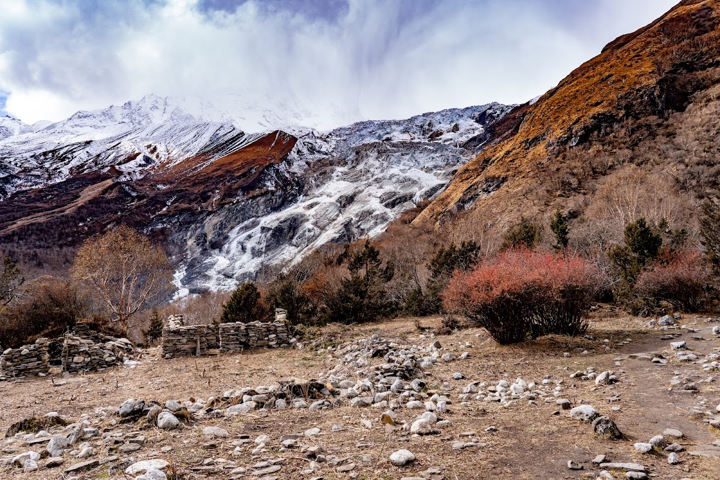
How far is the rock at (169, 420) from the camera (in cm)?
475.8
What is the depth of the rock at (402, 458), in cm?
355.5
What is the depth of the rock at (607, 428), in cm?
388.3
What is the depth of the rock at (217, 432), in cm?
450.8
